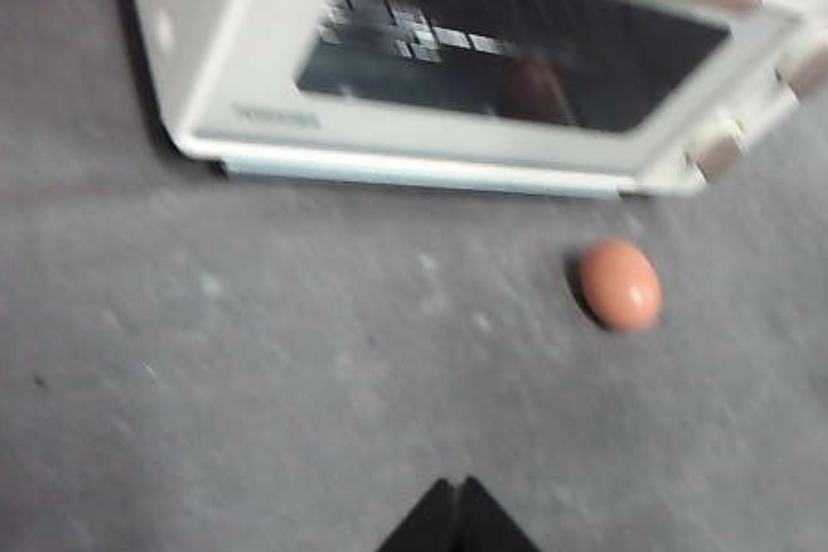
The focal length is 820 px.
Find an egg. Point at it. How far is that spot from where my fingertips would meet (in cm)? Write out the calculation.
Where the fingertips would meet: at (465, 500), depth ≈ 12.3 cm
Egg: at (620, 278), depth ≈ 49.2 cm
Ahead = object depth − fingertip depth = 49.2 − 12.3 = 36.9 cm
Right of the fingertips ≈ 9.5 cm
Down from the fingertips ≈ -4.4 cm
Straight-line distance = √(ahead² + right² + down²) = √(36.9² + 9.5² + (-4.4)²) = 38.4 cm
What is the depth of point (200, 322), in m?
0.363
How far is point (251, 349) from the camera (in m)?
0.369
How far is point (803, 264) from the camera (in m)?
0.671
